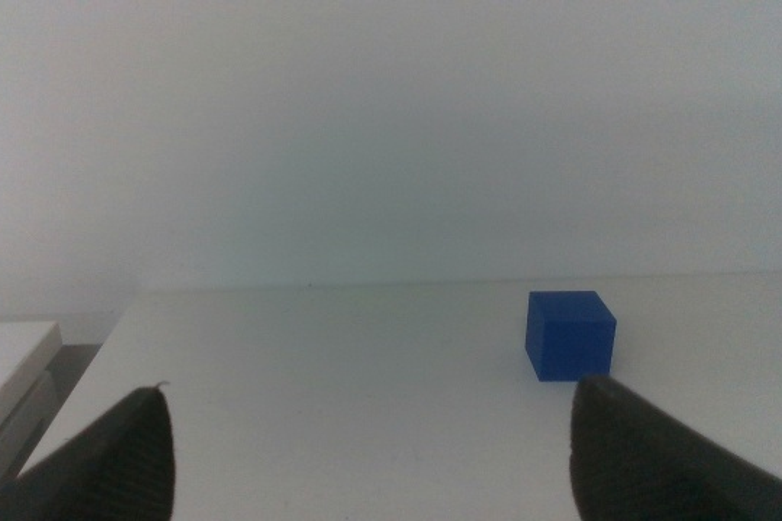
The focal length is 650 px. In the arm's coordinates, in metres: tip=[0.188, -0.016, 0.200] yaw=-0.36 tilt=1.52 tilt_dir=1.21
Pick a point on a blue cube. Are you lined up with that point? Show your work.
Blue cube: at (571, 319)
Spot straight below the gripper: below the image
Offset right in the image ≈ 0.154 m
Offset up in the image ≈ 0.308 m
Image right, in the arm's axes = (cos(yaw), sin(yaw)) = (cos(-0.36), sin(-0.36)) = (0.936, -0.352)
Image up, in the arm's axes = (-sin(yaw), cos(yaw)) = (0.352, 0.936)
Move = offset right × image right + offset up × image up = 0.154 × (0.936, -0.352) + 0.308 × (0.352, 0.936) = (0.253, 0.234) m
Target = tip + move = (0.188, -0.016) + (0.253, 0.234) = (0.441, 0.218) m
Length of the move = √(0.253² + 0.234²) = 0.345 m
Lined up (within 0.02 m)? 0.345 ≥ 0.02, so no
